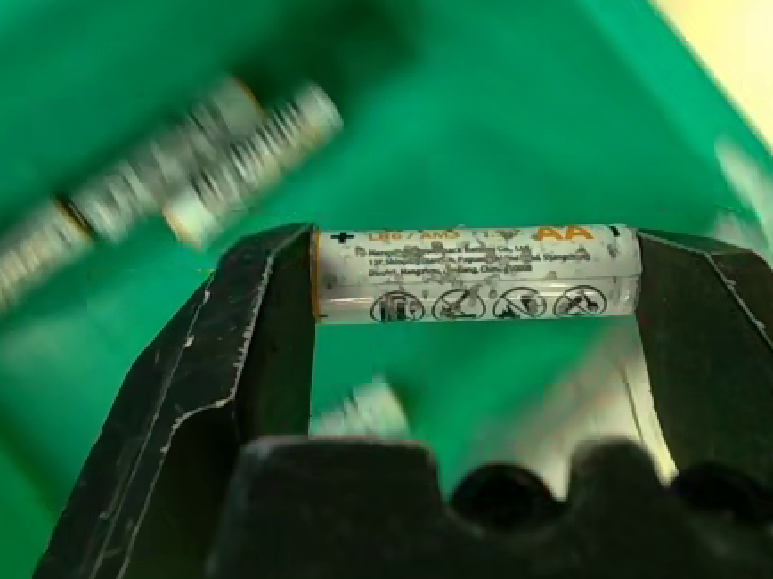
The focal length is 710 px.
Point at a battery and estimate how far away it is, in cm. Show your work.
Location: (476, 277)
Opposite edges: (314, 279), (640, 270)
Span in the image = √((640 − 314)² + (279 − 270)²) = 326 px
True span ≈ 4.9 cm
Depth = focal length × true span ÷ span in the image = 710 × 4.9 ÷ 326 = 10.7 cm
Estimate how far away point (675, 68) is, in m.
0.110
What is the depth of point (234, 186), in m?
0.175
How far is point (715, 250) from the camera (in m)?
0.088
